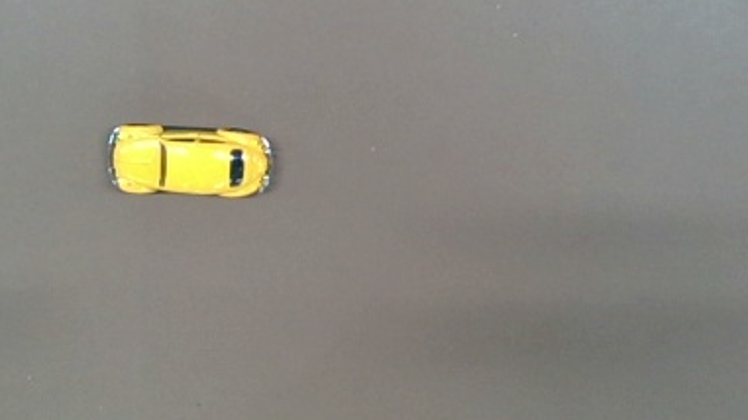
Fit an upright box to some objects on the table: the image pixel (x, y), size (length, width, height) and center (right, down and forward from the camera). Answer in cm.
- yellow toy car: [142, 157], [11.1, 4.7, 3.2], [-12.6, -3.4, 51.6] cm

